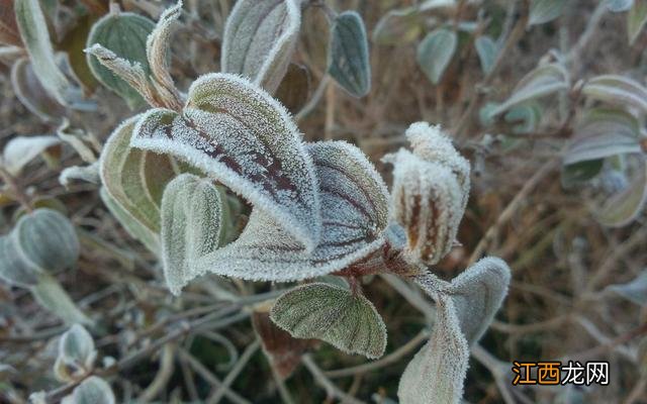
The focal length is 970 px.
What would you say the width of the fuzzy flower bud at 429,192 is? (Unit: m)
0.017 metres
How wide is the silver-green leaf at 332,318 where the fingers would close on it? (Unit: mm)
16 millimetres
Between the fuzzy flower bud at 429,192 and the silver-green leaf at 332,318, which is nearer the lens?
the fuzzy flower bud
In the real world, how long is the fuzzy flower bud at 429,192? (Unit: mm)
31 millimetres
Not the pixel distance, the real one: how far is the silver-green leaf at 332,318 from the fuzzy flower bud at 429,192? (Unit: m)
0.076 metres
